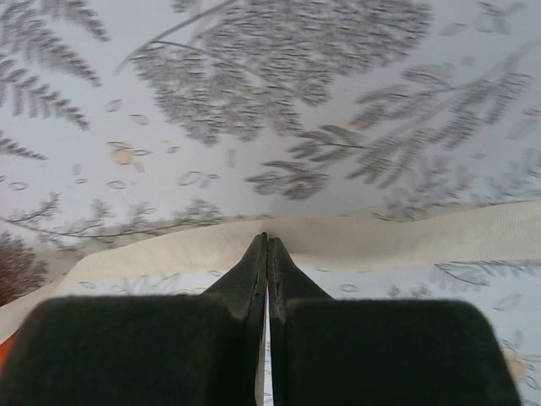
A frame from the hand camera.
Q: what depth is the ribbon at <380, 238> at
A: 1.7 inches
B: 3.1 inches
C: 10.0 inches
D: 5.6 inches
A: D
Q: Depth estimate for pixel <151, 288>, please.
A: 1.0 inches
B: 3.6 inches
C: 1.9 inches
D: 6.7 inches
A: D
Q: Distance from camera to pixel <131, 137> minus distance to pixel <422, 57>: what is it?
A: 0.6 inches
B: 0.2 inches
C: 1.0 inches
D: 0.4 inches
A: C
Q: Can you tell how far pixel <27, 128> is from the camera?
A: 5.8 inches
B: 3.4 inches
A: A
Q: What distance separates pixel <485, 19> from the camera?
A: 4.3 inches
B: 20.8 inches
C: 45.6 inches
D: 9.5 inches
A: A
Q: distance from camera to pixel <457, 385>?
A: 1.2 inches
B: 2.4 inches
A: A
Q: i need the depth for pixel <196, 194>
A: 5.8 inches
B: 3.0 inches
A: A
